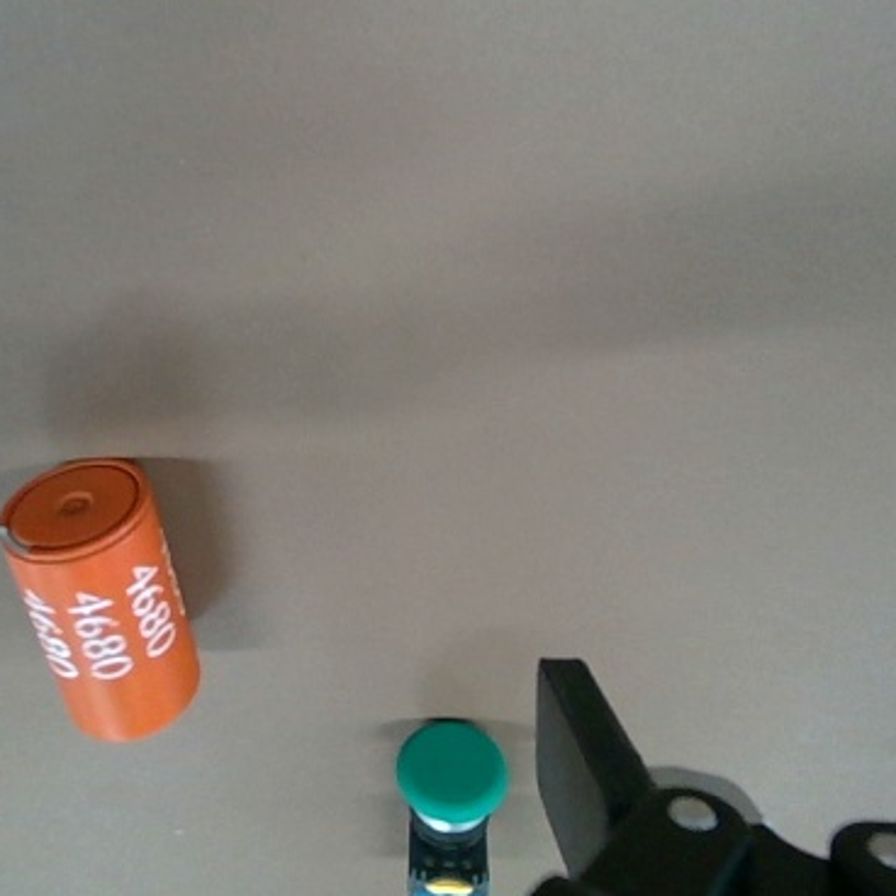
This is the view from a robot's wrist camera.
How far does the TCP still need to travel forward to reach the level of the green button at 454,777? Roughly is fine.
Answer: 15 cm
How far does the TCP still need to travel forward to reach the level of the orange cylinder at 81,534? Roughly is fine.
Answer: 11 cm
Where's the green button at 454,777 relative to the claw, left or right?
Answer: Right
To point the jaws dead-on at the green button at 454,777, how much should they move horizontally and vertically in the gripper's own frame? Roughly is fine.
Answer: Right by 5 cm, down by 11 cm
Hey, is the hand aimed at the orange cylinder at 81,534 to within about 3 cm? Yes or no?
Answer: No
